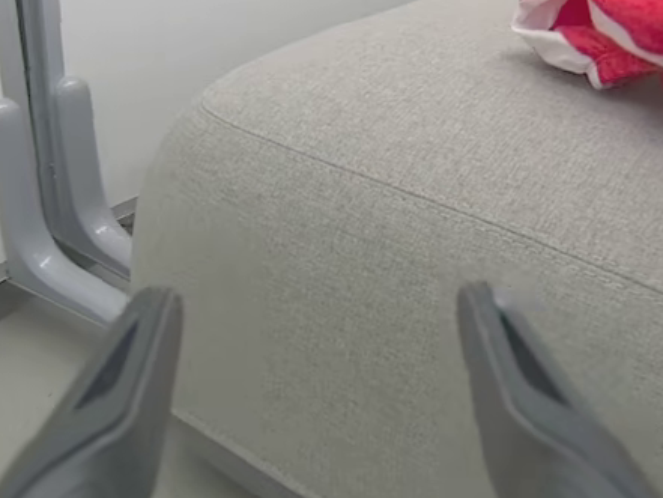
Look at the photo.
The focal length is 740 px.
[INFO] the point at 155,68 camera depth: 0.81 m.
[INFO] the grey seat at 585,304 observed depth: 0.33 m.
[INFO] depth of the point at 248,411: 0.47 m.
[INFO] proximity winner the point at 333,322 vs the point at 575,309: The point at 575,309.
[INFO] line length the grey seat at 585,304 to the point at 248,411: 0.24 m.
